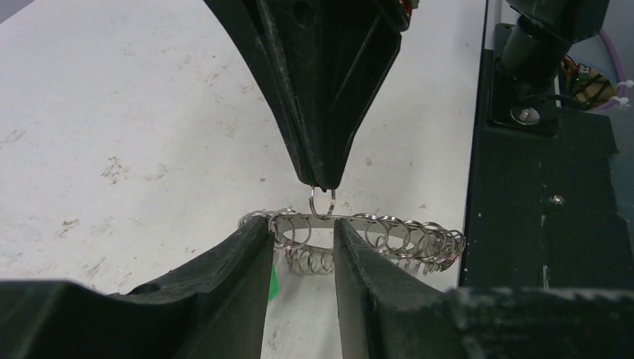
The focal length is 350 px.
Operator: Compute the norm of the vector from the surface at (126, 279) to the surface at (186, 148).
Robot: around 14.6 cm
Operator: Say whether the surface at (194, 215) is located less than 46 cm from the camera that shot this. (yes/no)
Robot: yes
Operator: Distance of the surface at (378, 104) from the lens?
Robot: around 41.2 cm
Operator: Tell me the distance from the camera to the surface at (493, 29).
Robot: around 49.7 cm
Operator: From this vantage point, how far off is the surface at (126, 279)?
Robot: around 29.4 cm
Operator: Guess how far the surface at (186, 148) is from the lens.
Robot: around 37.8 cm
Operator: What's the z-distance of the surface at (26, 214) from the camera?
Robot: around 33.4 cm
Operator: Report the depth value at the surface at (596, 1).
Robot: around 31.6 cm
